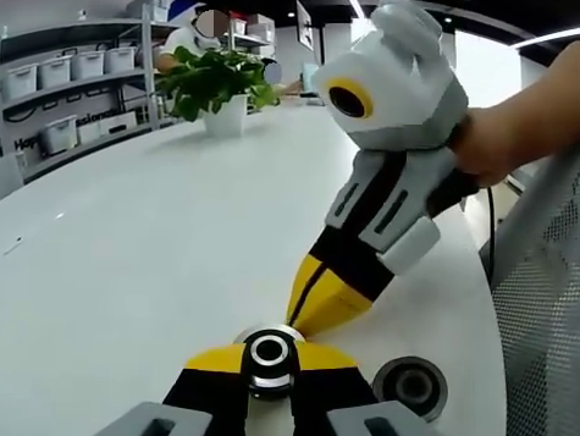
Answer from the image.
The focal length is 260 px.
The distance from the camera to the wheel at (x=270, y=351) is 12.5 cm.
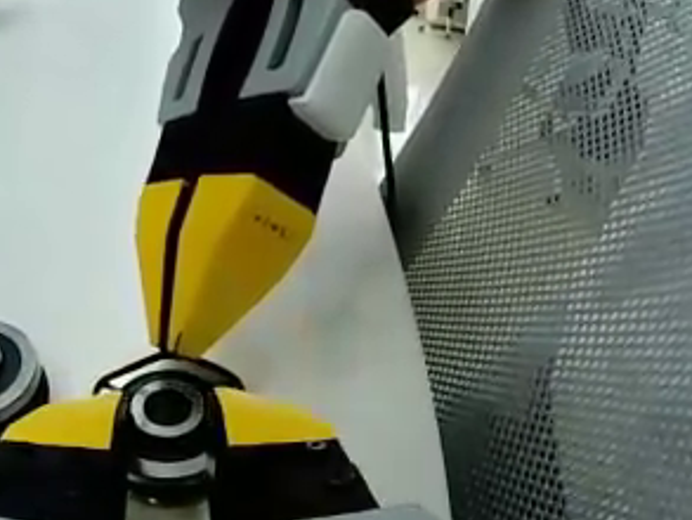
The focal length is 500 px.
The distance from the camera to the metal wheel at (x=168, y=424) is 12.4 cm.
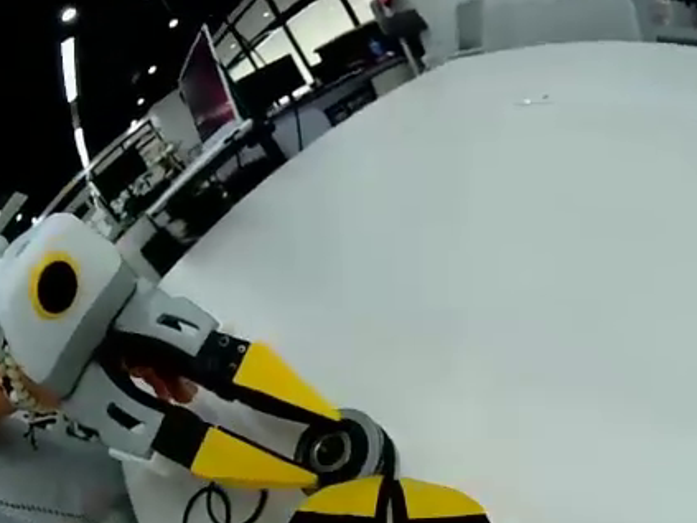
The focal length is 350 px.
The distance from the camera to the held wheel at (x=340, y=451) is 12.4 cm.
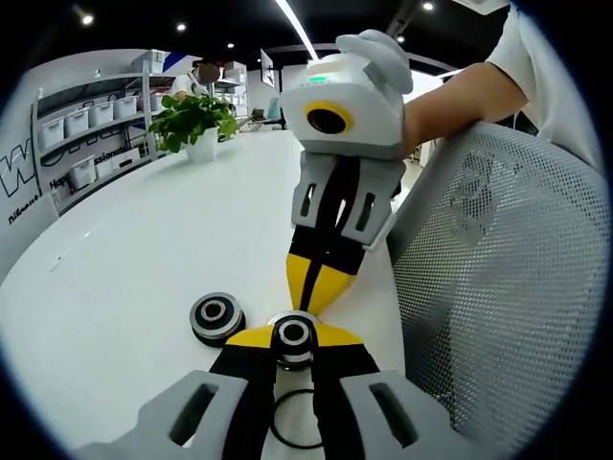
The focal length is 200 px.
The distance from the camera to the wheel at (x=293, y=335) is 12.7 cm.
